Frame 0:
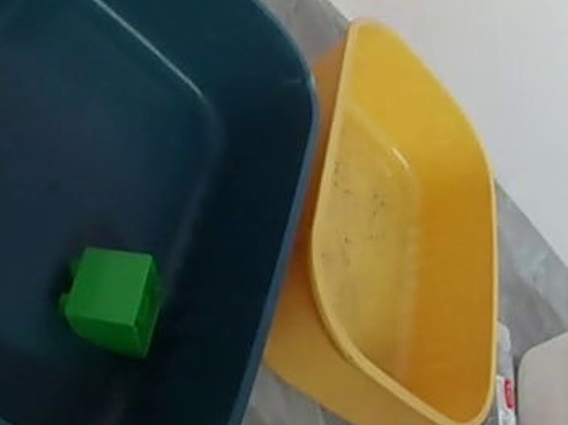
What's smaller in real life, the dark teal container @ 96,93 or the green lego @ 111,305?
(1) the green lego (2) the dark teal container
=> 1
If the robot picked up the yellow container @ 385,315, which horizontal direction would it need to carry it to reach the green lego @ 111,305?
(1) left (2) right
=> 1
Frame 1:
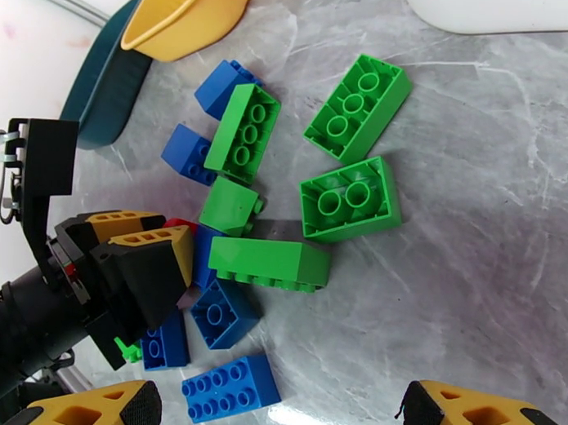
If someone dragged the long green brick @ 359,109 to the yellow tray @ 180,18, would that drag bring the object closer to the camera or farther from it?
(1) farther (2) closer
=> 1
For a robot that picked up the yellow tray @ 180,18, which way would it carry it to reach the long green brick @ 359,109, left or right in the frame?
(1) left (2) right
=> 2
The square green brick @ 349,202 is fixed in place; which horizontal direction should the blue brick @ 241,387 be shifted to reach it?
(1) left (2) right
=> 2
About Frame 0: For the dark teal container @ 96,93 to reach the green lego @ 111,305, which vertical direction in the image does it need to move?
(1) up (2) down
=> 2
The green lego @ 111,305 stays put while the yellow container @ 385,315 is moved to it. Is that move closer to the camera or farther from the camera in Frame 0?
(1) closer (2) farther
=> 1
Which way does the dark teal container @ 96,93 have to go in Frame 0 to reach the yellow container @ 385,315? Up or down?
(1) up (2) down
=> 2
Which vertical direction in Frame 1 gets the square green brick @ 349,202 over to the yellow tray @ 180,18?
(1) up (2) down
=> 1
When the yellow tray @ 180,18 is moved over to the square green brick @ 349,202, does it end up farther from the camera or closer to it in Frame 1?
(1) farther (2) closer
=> 2
